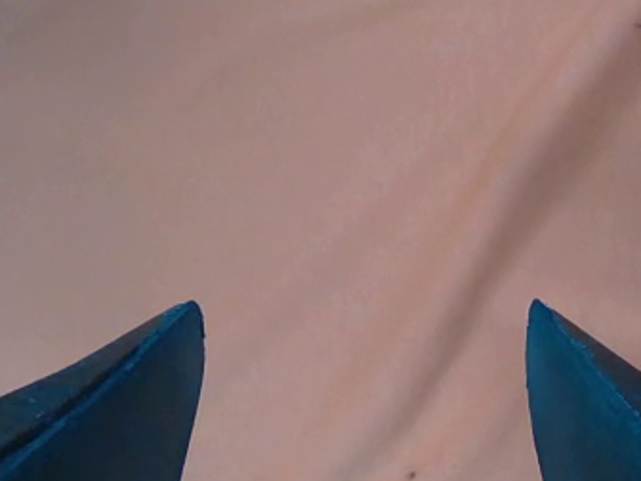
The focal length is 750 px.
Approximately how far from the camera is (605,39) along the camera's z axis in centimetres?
23.8

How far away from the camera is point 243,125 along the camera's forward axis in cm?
29.3

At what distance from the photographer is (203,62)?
297 millimetres

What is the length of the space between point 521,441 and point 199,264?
0.466ft

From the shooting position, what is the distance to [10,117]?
33.6cm

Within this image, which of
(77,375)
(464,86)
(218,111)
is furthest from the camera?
(218,111)

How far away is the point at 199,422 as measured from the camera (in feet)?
1.032

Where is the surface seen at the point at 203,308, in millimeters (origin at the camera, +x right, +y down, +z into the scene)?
(-47, 27, 308)

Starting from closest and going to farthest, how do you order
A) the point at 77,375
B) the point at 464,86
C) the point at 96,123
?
1. the point at 77,375
2. the point at 464,86
3. the point at 96,123

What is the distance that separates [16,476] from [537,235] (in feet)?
0.672

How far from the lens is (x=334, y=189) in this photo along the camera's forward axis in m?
0.281

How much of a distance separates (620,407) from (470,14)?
0.193m

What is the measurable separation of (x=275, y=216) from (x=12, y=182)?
128 millimetres

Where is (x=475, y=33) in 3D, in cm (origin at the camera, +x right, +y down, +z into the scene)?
(5.4, -7.2, 25.4)

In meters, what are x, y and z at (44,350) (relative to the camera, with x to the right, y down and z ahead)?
(-0.121, 0.048, 0.342)

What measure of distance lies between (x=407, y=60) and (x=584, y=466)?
0.191m

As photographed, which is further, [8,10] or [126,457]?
[8,10]

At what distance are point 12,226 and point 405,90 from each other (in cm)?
18.8

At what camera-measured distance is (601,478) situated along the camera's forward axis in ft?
0.301

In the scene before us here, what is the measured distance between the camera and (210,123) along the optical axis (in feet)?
0.979

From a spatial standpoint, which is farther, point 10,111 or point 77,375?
point 10,111

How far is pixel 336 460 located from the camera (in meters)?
0.292

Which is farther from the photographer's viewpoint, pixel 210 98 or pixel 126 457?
pixel 210 98
